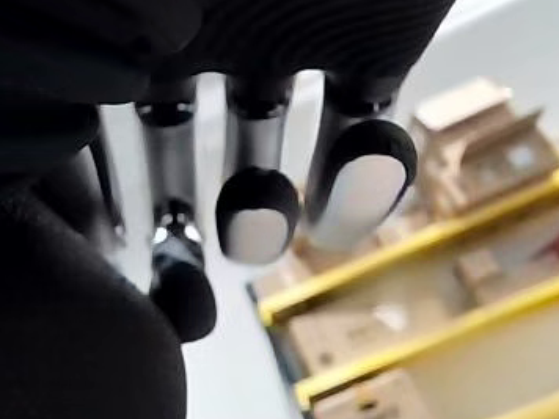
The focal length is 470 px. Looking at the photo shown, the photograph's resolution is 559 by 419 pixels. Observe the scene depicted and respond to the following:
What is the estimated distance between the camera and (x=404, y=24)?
0.280ft

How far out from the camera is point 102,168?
0.108 m

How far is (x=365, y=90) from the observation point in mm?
102

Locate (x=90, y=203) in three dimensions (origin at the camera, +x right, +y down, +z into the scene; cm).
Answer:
(-4.5, -0.2, 10.8)

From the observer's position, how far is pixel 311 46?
0.275 feet

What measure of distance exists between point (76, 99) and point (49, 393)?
4.3cm

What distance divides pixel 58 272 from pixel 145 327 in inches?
0.80

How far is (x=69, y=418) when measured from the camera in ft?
0.213

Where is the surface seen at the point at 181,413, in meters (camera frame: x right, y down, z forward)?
(-0.019, 0.042, 0.091)

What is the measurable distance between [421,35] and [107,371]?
79 millimetres

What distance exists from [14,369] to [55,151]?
33mm

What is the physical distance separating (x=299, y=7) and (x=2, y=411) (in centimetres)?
7.2

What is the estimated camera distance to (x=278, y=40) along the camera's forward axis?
81 mm

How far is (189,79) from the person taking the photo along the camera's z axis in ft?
0.322

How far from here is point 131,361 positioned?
81mm

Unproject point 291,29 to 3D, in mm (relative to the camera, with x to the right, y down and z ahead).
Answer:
(1, -27, 79)

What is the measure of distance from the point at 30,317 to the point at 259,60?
5.7 centimetres

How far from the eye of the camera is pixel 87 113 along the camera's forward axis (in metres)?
0.068
